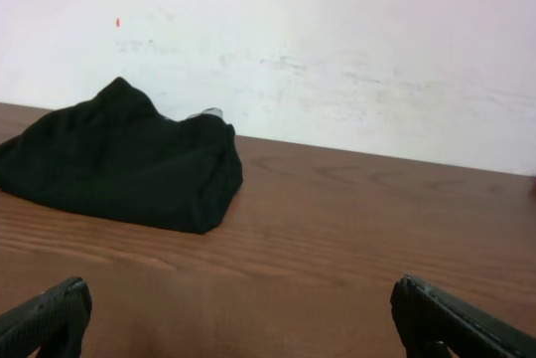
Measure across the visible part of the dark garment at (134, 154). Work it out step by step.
Real span ≈ 28.2 cm
Edge pixels: (28, 128), (241, 181)
Span in pixels = √((241 − 28)² + (181 − 128)²) = 219 px
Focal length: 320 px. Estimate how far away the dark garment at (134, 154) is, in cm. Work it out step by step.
Depth = focal length × real span / span in pixels = 320 × 28.2 / 219 = 41.2 cm
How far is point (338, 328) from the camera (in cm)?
28.8
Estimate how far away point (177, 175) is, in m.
0.39
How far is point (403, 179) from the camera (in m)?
0.57
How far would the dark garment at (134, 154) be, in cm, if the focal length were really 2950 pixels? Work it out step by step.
Depth = focal length × real span / span in pixels = 2950 × 28.2 / 219 = 379.9 cm
